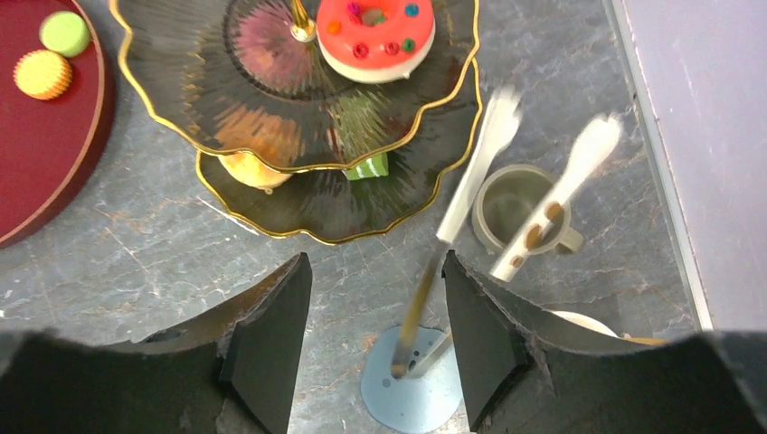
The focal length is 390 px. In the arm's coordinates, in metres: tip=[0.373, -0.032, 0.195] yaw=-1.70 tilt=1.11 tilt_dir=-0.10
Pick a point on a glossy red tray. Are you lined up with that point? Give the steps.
Glossy red tray: pixel (54, 131)
Going straight down, the gripper lands at: (393, 285)
Error right in the picture ≈ -0.324 m
Error up in the picture ≈ 0.149 m
Picture right, in the arm's axes = (cos(yaw), sin(yaw)) = (cos(-1.70), sin(-1.70)) = (-0.129, -0.992)
Picture up, in the arm's axes = (-sin(yaw), cos(yaw)) = (0.992, -0.129)
Move = error right * picture right + error up * picture up = -0.324 * (-0.129, -0.992) + 0.149 * (0.992, -0.129) = (0.190, 0.302) m
New position = tip + move = (0.373, -0.032) + (0.190, 0.302) = (0.563, 0.270) m
Length of the move = sqrt(0.190^2 + 0.302^2) = 0.357 m
Lined up (within 0.02 m)? 0.357 >= 0.02, so no
